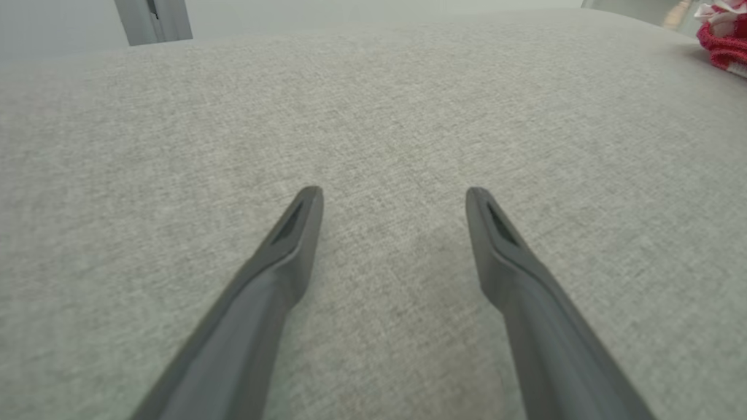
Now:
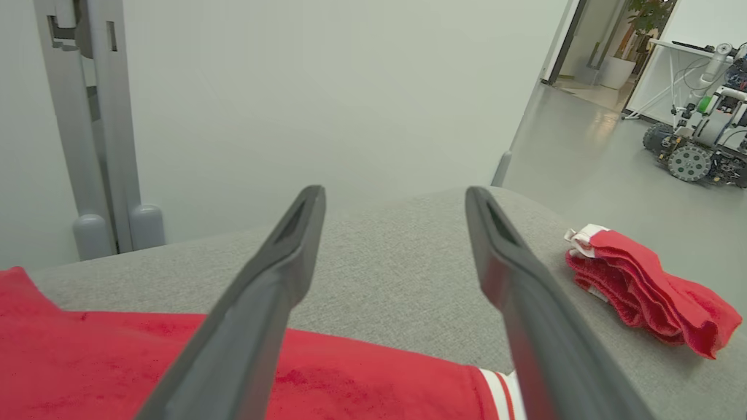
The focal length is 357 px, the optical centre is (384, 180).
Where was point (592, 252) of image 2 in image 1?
[744, 7]
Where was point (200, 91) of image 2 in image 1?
out of view
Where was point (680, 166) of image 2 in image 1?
out of view
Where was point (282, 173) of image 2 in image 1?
[333, 23]
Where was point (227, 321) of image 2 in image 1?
on the gripper
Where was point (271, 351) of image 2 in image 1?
on the gripper
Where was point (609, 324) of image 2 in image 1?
out of view
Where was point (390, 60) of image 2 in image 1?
out of view
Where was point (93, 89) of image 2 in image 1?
out of view
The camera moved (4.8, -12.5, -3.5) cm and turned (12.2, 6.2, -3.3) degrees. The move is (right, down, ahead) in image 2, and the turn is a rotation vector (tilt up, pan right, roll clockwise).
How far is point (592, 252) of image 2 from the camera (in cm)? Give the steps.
Match in image 1: (744, 7)
Lens distortion: too large to triangulate
Depth by eye ≈ 33.7 cm
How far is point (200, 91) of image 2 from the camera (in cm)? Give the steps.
Match in image 1: out of view, so can't triangulate
Depth by eye ≈ 50.5 cm
